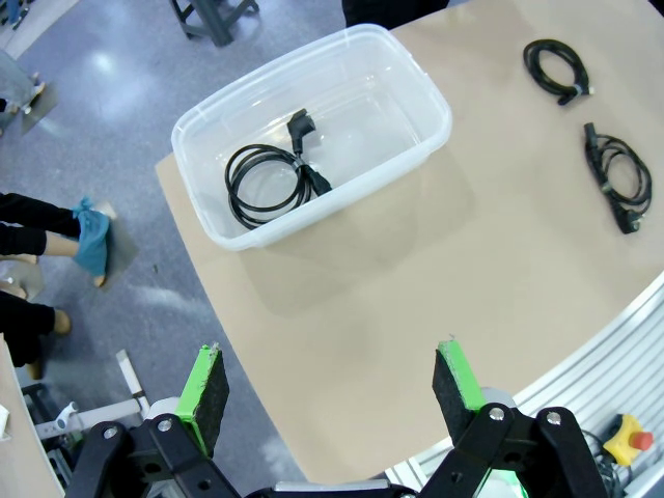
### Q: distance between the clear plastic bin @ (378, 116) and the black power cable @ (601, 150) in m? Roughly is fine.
0.38 meters

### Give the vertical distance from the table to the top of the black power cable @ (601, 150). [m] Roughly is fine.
0.03 meters

